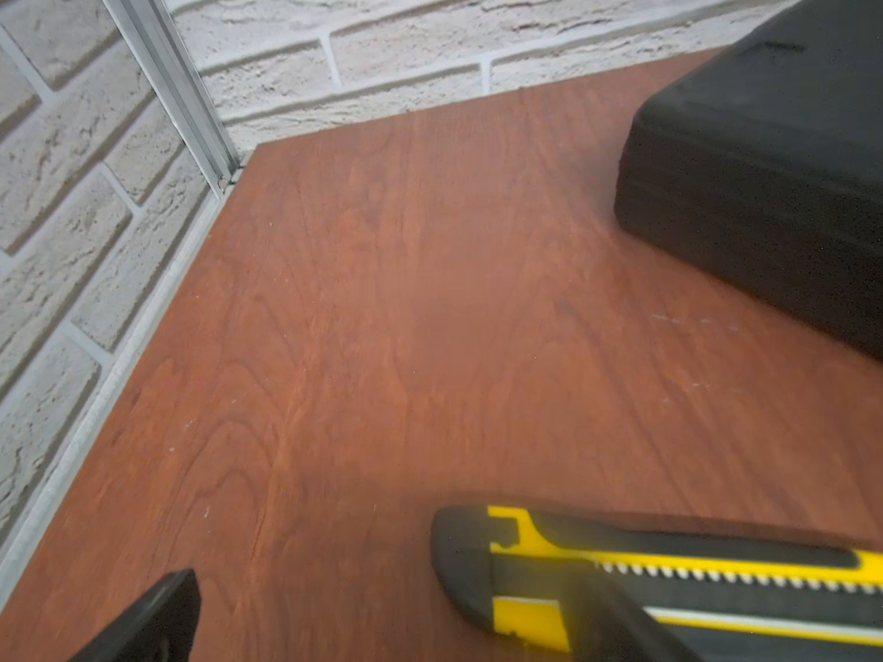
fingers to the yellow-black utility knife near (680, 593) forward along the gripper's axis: 14 mm
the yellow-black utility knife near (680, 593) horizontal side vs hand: right
